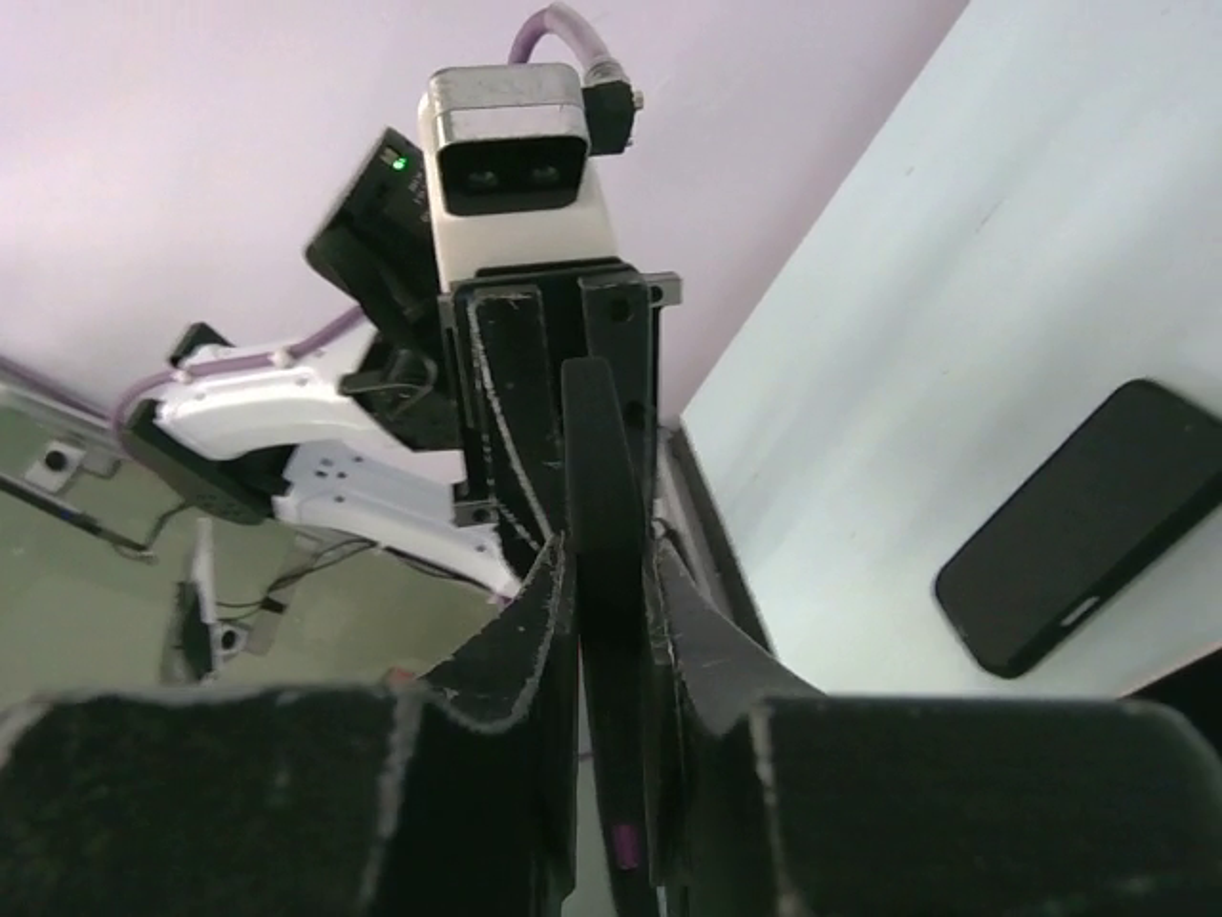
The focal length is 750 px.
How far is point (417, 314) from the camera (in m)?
0.309
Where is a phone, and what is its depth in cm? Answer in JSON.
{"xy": [1131, 482], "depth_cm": 33.2}
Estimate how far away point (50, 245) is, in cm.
73.4
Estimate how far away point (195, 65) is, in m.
0.664
